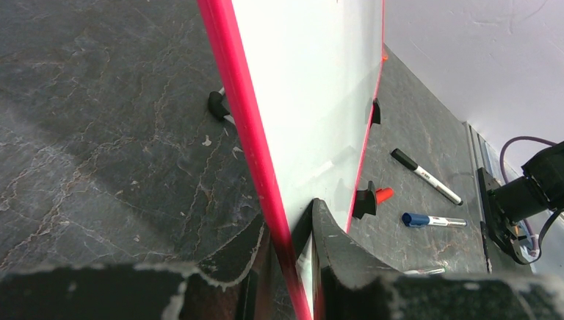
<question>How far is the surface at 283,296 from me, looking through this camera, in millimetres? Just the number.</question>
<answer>201</answer>
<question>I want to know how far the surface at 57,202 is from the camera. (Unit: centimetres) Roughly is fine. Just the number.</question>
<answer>16</answer>
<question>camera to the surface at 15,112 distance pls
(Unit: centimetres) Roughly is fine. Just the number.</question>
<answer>17</answer>
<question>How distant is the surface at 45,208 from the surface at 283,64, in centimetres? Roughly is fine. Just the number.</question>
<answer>14</answer>
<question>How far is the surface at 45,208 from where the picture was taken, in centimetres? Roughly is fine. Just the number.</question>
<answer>16</answer>
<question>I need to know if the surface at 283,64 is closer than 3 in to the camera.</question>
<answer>no</answer>
